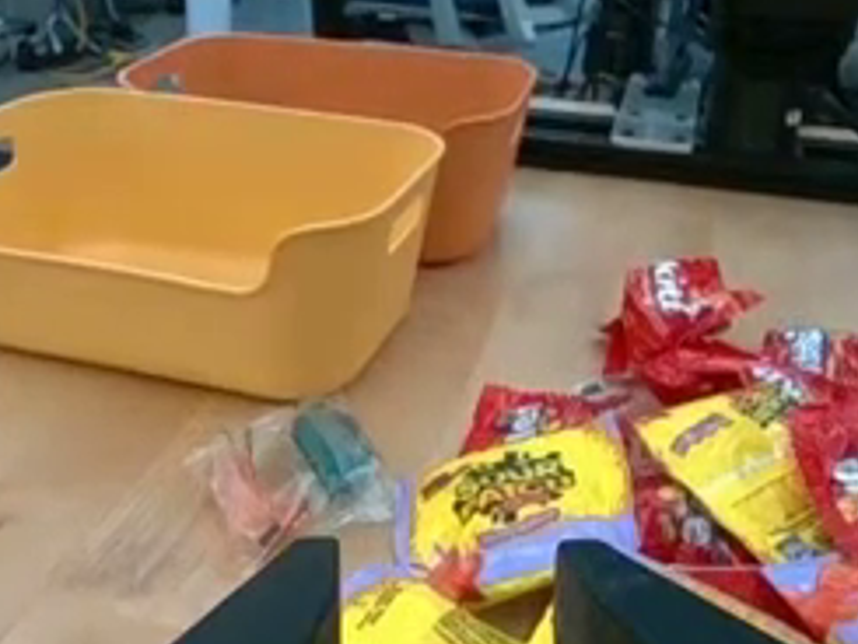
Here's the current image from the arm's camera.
Prompt: Please report the distance between the lens and the yellow bin @ (169, 236).
[A] 331 mm
[B] 563 mm
Response: [B]

Prompt: How wide does the hand have to open to take the candy @ (520, 498)?
[A] 51 mm
[B] 72 mm
Response: [B]

Prompt: Can you tell how far the candy @ (520, 498) is from the camera?
[A] 73 mm
[B] 347 mm
[C] 34 mm
[D] 159 mm
Response: [B]

